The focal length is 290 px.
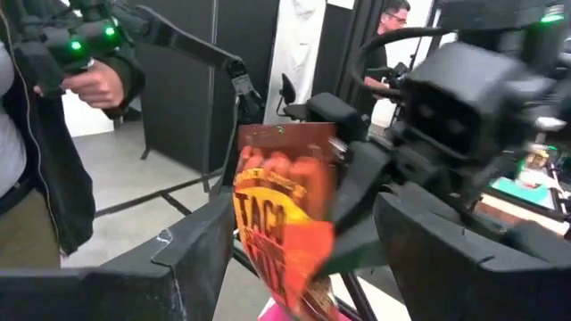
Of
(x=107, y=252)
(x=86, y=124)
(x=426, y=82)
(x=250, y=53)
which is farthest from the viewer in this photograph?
(x=86, y=124)

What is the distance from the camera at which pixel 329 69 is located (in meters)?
3.369

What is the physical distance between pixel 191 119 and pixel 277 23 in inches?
48.47

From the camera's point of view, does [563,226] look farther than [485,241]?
Yes

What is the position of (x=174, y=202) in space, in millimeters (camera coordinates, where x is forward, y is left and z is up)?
(2245, 844, -347)

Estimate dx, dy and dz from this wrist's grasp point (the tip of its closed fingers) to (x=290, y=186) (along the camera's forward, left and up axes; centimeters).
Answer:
(0.6, 0.8, 0.7)

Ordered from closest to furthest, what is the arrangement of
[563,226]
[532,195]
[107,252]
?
[563,226], [532,195], [107,252]

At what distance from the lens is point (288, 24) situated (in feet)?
9.378

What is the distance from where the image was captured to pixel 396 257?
0.302ft

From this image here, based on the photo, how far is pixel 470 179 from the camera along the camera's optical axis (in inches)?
5.96

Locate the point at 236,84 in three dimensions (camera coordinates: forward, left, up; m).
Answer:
(0.612, 0.098, 0.155)

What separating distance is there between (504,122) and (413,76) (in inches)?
1.82

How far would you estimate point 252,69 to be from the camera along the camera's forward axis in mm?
2751

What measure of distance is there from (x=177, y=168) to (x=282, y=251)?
110.48 inches

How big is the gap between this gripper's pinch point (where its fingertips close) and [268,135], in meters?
0.033

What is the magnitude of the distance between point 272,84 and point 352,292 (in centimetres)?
266.0

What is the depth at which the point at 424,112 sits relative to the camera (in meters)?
0.157

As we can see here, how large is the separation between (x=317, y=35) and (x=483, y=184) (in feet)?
11.184

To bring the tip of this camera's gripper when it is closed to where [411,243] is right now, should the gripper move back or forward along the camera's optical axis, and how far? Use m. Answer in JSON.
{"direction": "back", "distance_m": 0.026}

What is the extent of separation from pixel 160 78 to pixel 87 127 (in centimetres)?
110.2

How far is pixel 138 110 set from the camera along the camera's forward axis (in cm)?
359.9

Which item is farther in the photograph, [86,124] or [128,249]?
[86,124]

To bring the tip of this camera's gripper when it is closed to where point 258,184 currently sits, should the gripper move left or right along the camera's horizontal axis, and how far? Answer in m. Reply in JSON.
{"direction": "left", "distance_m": 0.021}

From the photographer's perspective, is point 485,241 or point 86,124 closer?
point 485,241

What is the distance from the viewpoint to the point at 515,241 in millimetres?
130

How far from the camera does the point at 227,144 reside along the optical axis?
2.754 metres

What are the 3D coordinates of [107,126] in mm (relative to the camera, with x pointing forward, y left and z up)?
(3160, 1926, 349)
